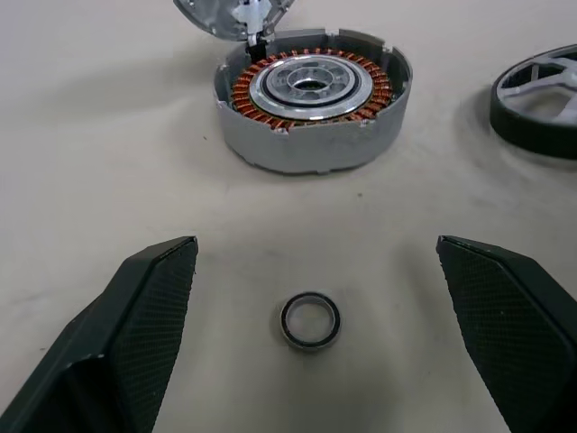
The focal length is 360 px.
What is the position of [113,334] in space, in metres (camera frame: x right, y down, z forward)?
(-0.030, 0.020, 0.059)

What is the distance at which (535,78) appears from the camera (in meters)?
0.177

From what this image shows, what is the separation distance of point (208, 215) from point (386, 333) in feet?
0.271

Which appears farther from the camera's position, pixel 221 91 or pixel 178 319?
pixel 221 91

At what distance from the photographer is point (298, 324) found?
114 millimetres

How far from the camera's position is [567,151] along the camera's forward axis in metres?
0.143

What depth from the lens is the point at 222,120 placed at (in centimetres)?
16.3

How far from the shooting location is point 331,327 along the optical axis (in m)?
0.113

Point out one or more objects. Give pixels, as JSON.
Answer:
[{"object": "tiny loose ring", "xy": [310, 321]}]

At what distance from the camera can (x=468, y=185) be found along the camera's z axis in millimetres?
149

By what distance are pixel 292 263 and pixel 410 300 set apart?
42mm

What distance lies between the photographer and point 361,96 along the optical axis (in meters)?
0.158

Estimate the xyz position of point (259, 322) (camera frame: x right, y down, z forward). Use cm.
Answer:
(-0.9, 3.4, 11.6)

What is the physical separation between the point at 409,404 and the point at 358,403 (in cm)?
1.4

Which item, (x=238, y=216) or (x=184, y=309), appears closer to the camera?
(x=184, y=309)

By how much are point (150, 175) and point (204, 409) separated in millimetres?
109

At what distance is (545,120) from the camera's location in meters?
0.142

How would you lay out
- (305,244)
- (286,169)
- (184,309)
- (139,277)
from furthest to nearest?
(286,169), (305,244), (184,309), (139,277)
